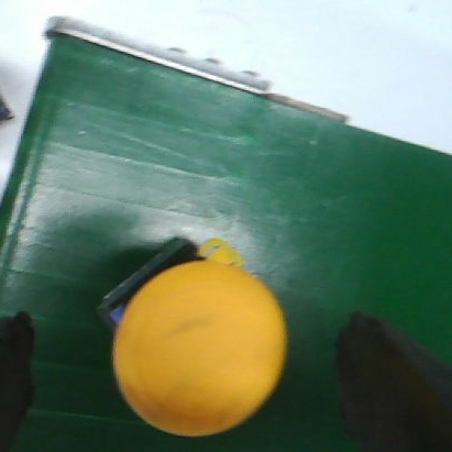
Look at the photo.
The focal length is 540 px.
Can I get the width of the yellow button? Tell me briefly.

About 4.0 centimetres, judging by the image.

